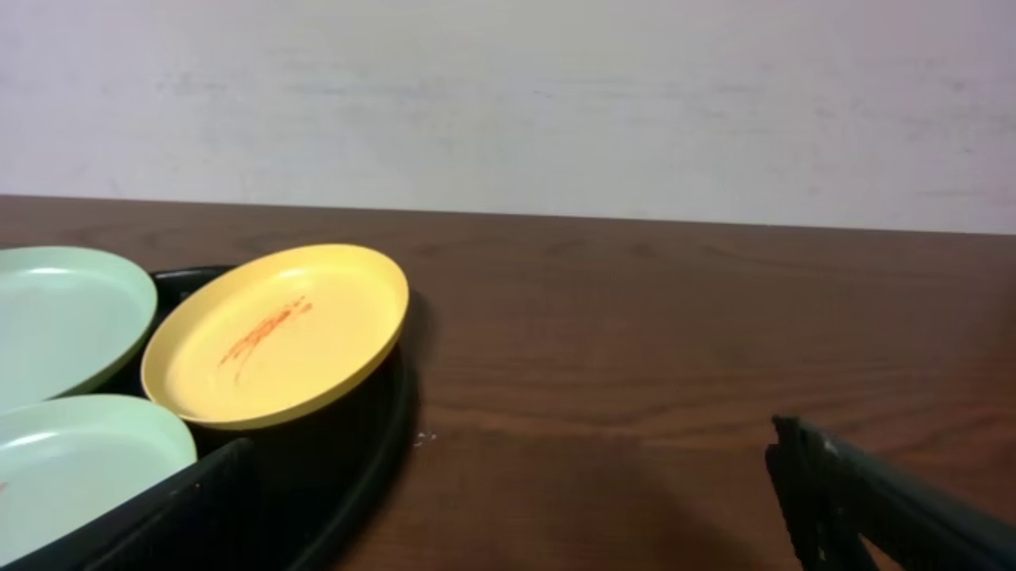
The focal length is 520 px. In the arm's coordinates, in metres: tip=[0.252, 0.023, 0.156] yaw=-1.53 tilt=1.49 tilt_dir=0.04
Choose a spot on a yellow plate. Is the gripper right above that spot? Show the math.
Yellow plate: pixel (270, 343)
Spot straight below the gripper: below the picture
Gap right in the picture ≈ -0.169 m
Gap up in the picture ≈ 0.236 m
Picture right, in the arm's axes = (cos(yaw), sin(yaw)) = (cos(-1.53), sin(-1.53)) = (0.041, -0.999)
Picture up, in the arm's axes = (-sin(yaw), cos(yaw)) = (0.999, 0.041)
Move = gap right · picture right + gap up · picture up = -0.169 · (0.041, -0.999) + 0.236 · (0.999, 0.041) = (0.229, 0.179) m
Target = tip + move = (0.252, 0.023) + (0.229, 0.179) = (0.481, 0.202) m
Length of the move = √(0.229² + 0.179²) = 0.291 m
Lined up (within 0.02 m)? 0.291 ≥ 0.02, so no
